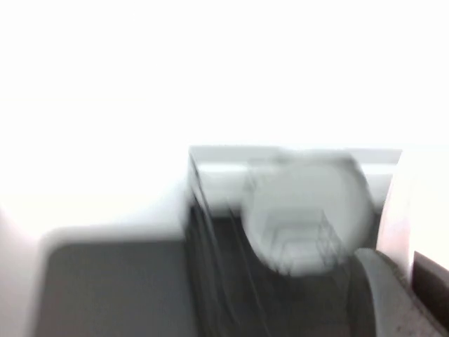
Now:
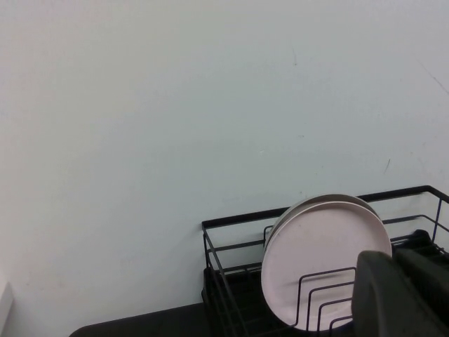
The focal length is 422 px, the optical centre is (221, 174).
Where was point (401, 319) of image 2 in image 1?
on the gripper
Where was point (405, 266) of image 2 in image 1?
on the gripper
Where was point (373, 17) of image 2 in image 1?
out of view
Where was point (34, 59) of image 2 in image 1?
out of view
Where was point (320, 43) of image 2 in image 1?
out of view
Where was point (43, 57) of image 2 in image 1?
out of view
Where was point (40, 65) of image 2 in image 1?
out of view
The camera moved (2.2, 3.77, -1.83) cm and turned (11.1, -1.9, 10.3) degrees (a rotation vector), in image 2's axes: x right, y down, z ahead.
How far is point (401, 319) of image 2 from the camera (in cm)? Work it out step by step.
In image 1: it moves with the camera, so can't triangulate
Depth by eye ≈ 7.8 cm
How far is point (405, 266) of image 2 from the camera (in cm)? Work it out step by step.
In image 1: it moves with the camera, so can't triangulate
Depth by eye ≈ 10.0 cm
